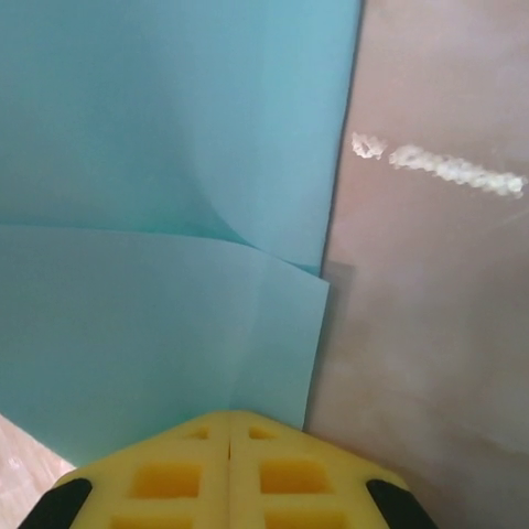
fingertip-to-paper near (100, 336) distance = 3.5 cm
